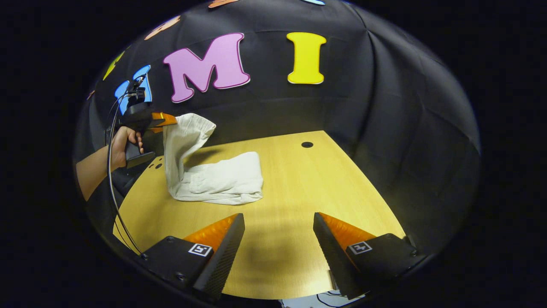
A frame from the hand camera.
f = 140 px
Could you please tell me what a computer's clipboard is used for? It temporarily holds text or other data that you have copied or cut, so that you can paste it elsewhere.
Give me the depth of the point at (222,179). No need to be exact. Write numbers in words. Forty-two centimetres.
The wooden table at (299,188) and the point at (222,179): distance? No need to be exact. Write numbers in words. Twenty-five centimetres.
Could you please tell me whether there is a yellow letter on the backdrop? Yes, there is a yellow letter I on the backdrop.
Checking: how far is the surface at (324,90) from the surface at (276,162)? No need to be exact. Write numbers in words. Forty-two centimetres.
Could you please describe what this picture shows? A wide-angle view shows a white cloth on a light wooden table, partly lifted by a hand-held gripper with orange fingers, with colourful letters on a dark backdrop behind and another gripper's jaws in the foreground.
